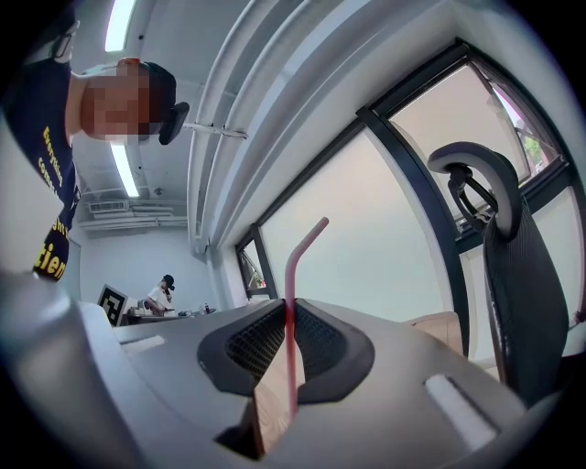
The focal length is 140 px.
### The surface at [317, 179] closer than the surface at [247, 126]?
Nope.

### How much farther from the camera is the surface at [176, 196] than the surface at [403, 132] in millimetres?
2025 mm.

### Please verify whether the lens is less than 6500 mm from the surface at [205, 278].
Yep.

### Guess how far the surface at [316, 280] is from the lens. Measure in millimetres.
1163 mm.

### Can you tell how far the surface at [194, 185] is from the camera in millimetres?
1082 mm.

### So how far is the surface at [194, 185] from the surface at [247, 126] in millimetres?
725 mm.

